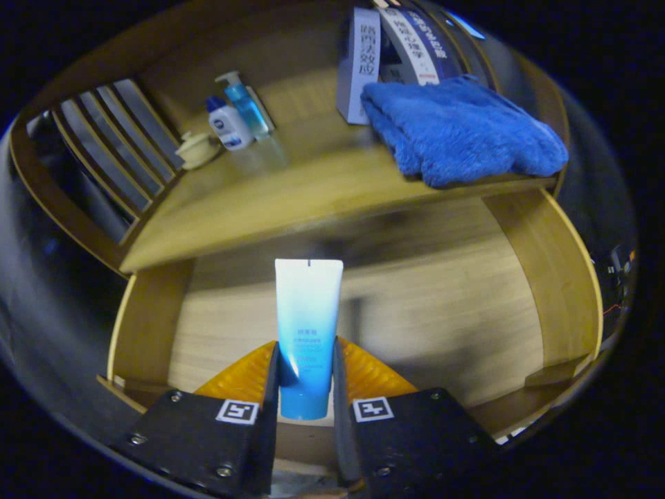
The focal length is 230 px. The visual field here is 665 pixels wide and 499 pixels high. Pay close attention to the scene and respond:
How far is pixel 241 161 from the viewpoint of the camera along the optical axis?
0.31 m

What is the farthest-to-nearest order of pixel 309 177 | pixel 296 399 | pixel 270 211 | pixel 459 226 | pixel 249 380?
pixel 459 226 > pixel 309 177 > pixel 270 211 > pixel 296 399 > pixel 249 380

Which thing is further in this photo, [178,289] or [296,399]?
[178,289]

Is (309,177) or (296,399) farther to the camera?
(309,177)

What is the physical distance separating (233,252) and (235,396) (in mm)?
313

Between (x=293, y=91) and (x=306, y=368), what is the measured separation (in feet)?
1.60

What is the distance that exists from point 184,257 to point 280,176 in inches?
5.74

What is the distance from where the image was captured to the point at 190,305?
0.30m

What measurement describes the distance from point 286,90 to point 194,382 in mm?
585

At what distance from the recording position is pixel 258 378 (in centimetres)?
8.5

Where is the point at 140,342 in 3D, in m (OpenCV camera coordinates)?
(-0.250, 0.140, 0.192)

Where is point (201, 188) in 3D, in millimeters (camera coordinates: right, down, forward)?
(-192, -108, 288)

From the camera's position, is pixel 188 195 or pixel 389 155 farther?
pixel 188 195

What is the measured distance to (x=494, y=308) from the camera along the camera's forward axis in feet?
0.66

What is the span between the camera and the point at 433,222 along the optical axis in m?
0.30

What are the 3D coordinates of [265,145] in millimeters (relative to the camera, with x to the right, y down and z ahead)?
(-106, -199, 329)

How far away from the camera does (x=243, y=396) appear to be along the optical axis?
68 mm

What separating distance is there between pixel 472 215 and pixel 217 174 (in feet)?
1.29

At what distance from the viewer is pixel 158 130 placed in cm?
30.0

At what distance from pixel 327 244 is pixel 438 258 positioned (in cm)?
14.9

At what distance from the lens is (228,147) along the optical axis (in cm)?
34.9

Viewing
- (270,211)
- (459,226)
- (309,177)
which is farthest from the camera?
(459,226)

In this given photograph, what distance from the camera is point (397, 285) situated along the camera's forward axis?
0.25m
